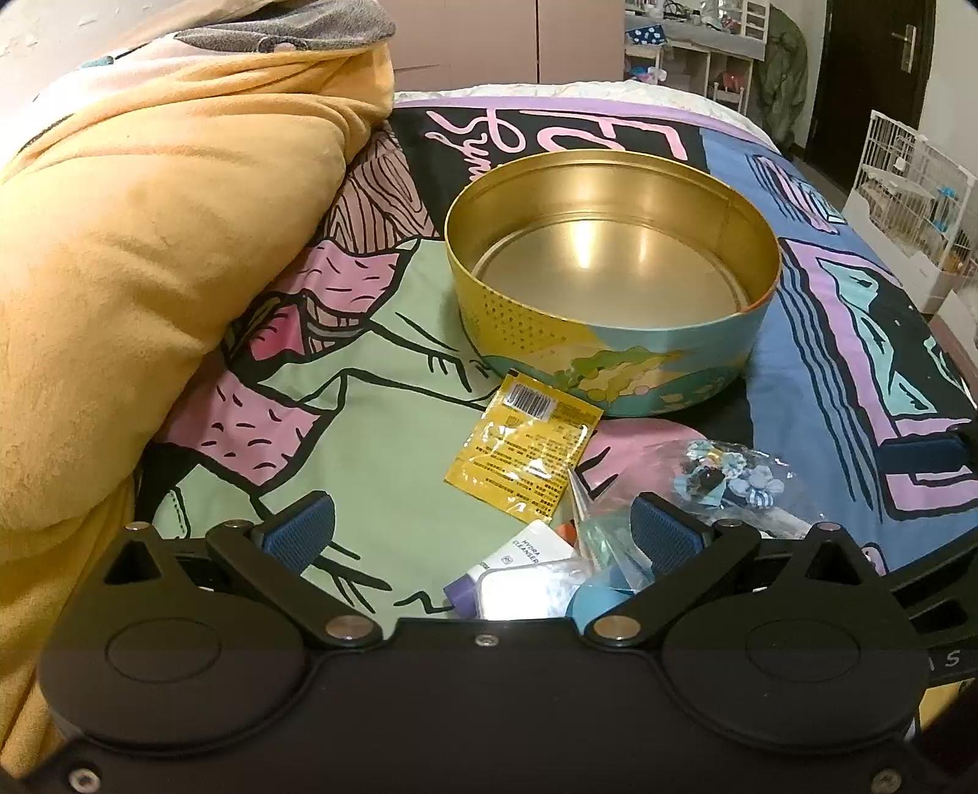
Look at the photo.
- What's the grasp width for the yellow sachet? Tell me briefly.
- Something like 68 millimeters.
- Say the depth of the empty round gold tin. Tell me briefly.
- 422 millimeters, roughly.
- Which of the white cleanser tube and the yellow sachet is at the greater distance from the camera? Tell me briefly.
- The yellow sachet, by depth.
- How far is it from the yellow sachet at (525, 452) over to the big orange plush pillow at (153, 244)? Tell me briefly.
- Estimated: 301 millimeters.
